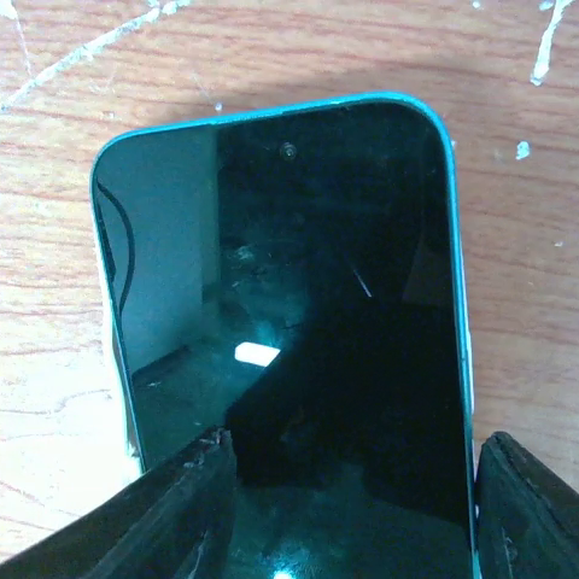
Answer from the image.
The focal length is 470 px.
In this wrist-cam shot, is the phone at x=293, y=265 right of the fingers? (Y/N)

N

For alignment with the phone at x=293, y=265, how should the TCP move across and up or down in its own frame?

left: 1.4 cm, up: 3.3 cm

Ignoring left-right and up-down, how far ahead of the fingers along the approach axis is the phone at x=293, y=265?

about 1.6 cm

